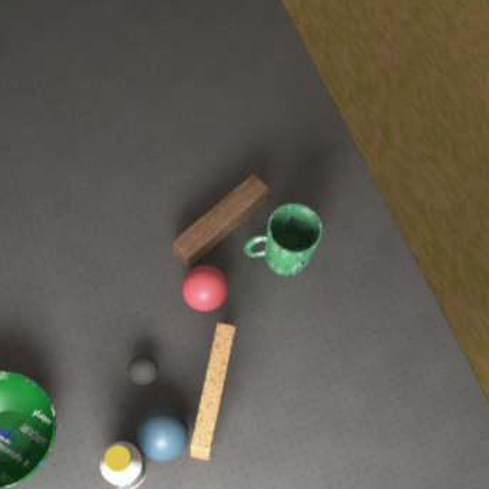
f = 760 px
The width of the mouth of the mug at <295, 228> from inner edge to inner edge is 72 mm.
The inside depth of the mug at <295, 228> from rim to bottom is 98 mm.
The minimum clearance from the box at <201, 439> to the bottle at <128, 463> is 62 mm.
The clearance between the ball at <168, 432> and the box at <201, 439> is 8 mm.
